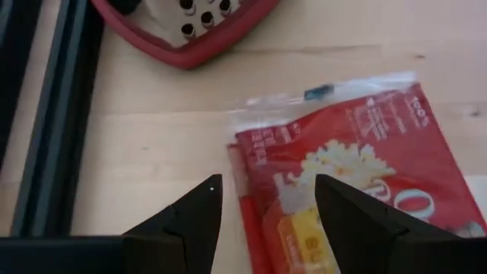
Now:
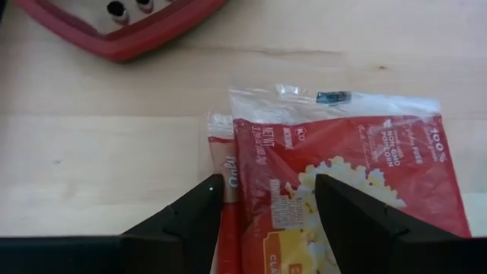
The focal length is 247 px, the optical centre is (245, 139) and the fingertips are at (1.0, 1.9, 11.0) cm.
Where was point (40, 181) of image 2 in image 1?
[134, 162]
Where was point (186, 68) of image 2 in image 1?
[239, 70]
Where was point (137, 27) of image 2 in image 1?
[200, 40]
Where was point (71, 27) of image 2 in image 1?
[151, 44]
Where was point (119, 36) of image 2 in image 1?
[187, 48]
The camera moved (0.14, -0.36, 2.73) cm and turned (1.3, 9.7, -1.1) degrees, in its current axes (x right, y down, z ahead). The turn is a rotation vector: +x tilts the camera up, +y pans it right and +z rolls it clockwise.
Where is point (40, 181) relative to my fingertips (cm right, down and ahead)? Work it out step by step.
In image 1: (134, 162)
Lens distortion: small
With the camera's turn undone = (134, 162) rotated by (-1.3, -9.7, 1.1) degrees = (78, 167)
Parallax in x = 78 - 40 = 38 px
Pixels from centre = 78 - 245 = -167 px
Depth = (focal length · move right - pixels from centre · move ahead) / parallax = (247 · 0.14 - (-167) · 2.73) / 38 = (34.58 - (-455.91)) / 38 = 490.49 / 38 = 12.9 cm
Right of the camera = (x - centre x) · depth / focal length = (40 - 245) · 12.9 / 247 = -10.7 cm
Down from the camera = (y - centre y) · depth / focal length = (181 - 139) · 12.9 / 247 = 2.2 cm
From the fingertips = (right, down, depth) - fingertips = (-10.7, 2.2, 12.9) - (1.0, 1.9, 11.0) = (-11.7, 0.3, 1.9) cm
Between the fingers? no
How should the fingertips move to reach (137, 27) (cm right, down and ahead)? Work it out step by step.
In image 1: (200, 40)
Lens distortion: small
With the camera's turn undone = (200, 40) rotated by (-1.3, -9.7, 1.1) degrees = (158, 41)
Parallax in x = 158 - 137 = 21 px
Pixels from centre = 158 - 245 = -87 px
Depth = (focal length · move right - pixels from centre · move ahead) / parallax = (247 · 0.14 - (-87) · 2.73) / 21 = (34.58 - (-237.51)) / 21 = 272.09 / 21 = 13.0 cm
Right of the camera = (x - centre x) · depth / focal length = (137 - 245) · 13.0 / 247 = -5.7 cm
Down from the camera = (y - centre y) · depth / focal length = (27 - 139) · 13.0 / 247 = -5.9 cm
From the fingertips = (right, down, depth) - fingertips = (-5.7, -5.9, 13.0) - (1.0, 1.9, 11.0) = (-6.7, -7.8, 2.0) cm
Between the fingers? no
